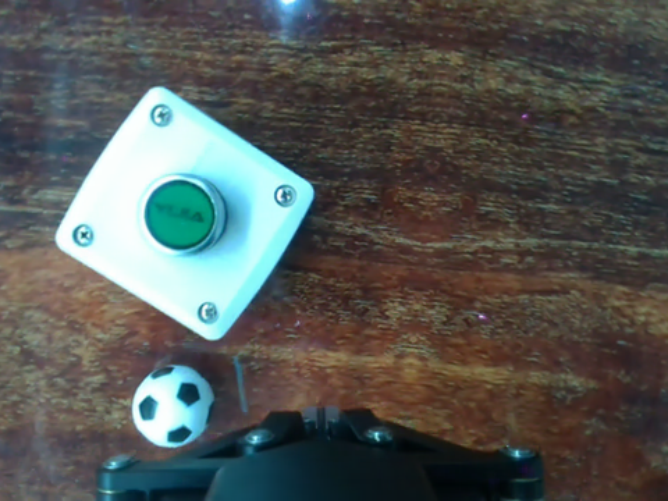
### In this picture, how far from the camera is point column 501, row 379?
12.4 inches

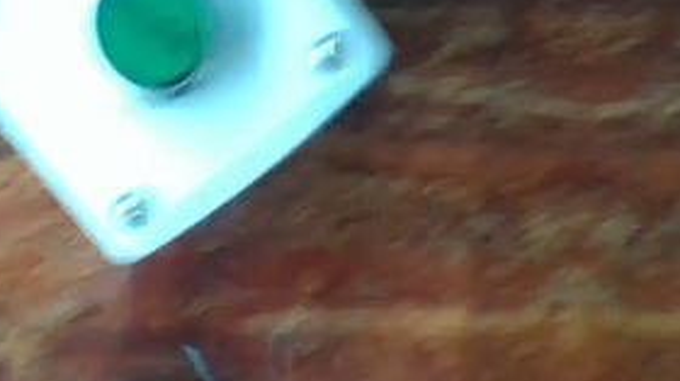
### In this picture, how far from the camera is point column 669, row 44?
12.2 inches

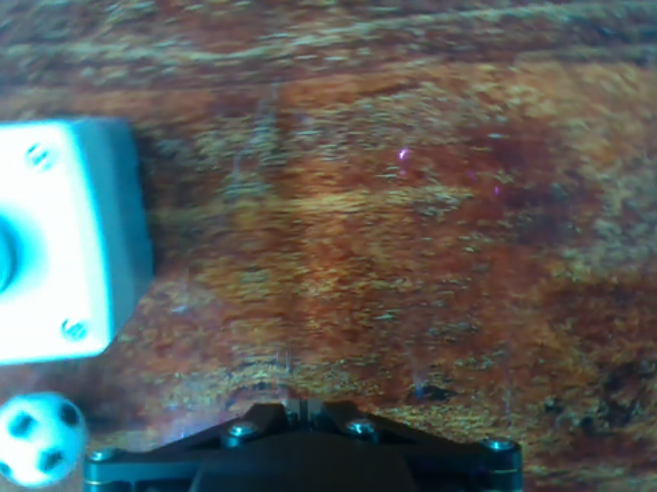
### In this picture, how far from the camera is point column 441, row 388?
11.0 inches

